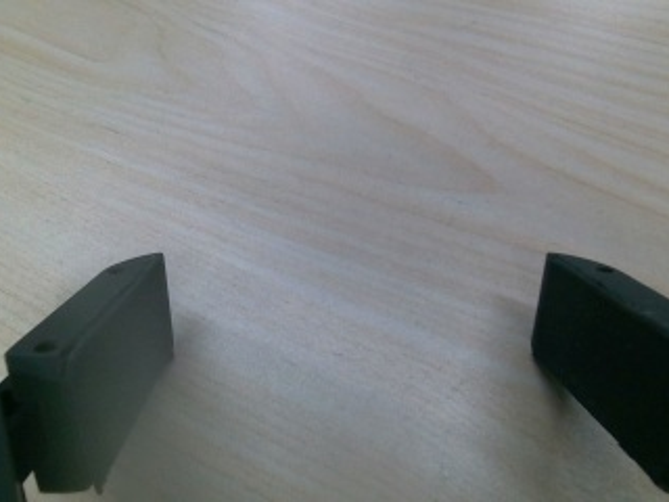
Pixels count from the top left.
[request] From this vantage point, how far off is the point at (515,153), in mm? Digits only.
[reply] 130
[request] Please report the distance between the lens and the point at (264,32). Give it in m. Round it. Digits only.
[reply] 0.15
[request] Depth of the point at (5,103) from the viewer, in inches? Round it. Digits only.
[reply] 5
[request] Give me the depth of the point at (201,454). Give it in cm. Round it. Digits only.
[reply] 9
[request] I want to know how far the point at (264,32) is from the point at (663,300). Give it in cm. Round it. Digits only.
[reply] 14
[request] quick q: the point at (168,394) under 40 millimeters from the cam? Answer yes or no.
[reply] No.
